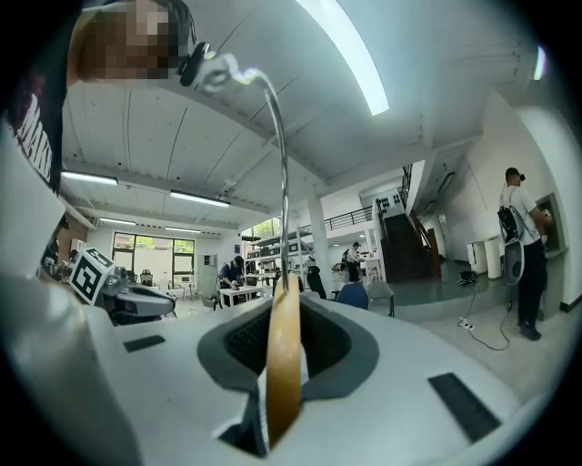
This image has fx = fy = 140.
The distance from the camera to pixel (278, 253) comes out to 296 cm.
The camera depth at pixel (196, 216) is 383 cm.
The real-world distance between pixel (196, 216) and pixel (320, 261) is approximately 389 cm.
Along the camera's viewing axis, pixel (320, 261) is 266 cm out.
Between pixel (410, 291) and pixel (402, 241), the object deeper in the scene is pixel (402, 241).
The actual distance between pixel (415, 266) and pixel (278, 253) is close to 415 cm.
Seen from the camera, pixel (293, 248) lies at a depth of 269 cm.
The distance between the lens and pixel (415, 266) is 330 cm.
